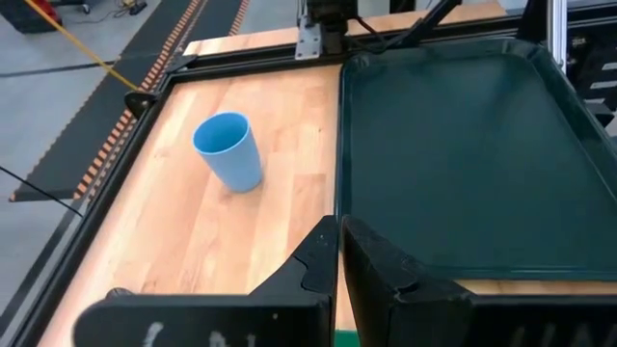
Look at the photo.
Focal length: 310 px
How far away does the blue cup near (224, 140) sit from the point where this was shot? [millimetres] 447 mm
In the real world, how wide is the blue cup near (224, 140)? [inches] 3 in
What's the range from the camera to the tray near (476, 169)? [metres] 0.43 m
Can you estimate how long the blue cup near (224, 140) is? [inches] 5 in
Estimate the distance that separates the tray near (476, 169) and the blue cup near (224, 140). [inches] 14 in
